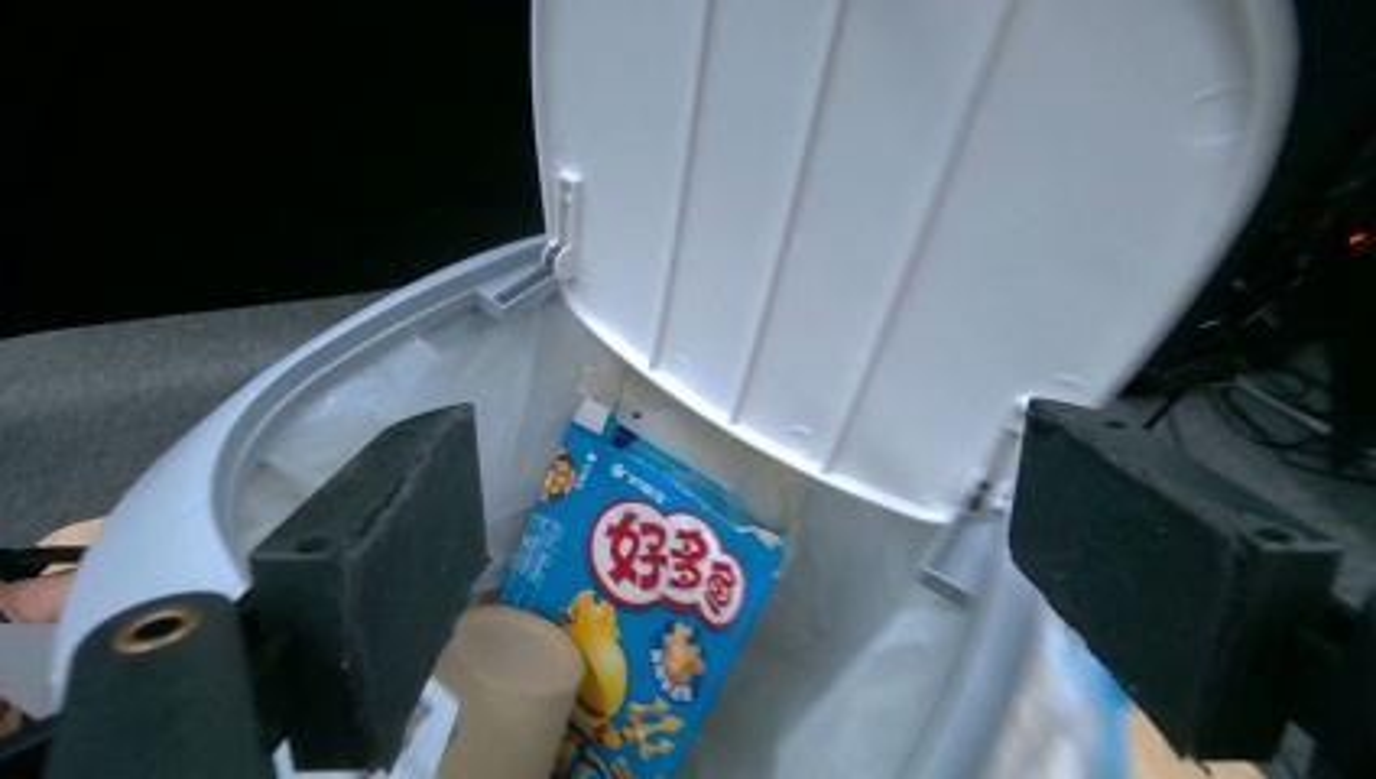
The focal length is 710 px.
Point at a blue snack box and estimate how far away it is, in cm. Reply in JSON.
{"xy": [657, 634], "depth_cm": 27.1}
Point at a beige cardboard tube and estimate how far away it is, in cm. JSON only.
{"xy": [511, 696], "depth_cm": 25.6}
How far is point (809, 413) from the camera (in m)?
0.20
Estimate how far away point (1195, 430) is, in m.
1.51
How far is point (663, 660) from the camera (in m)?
0.27
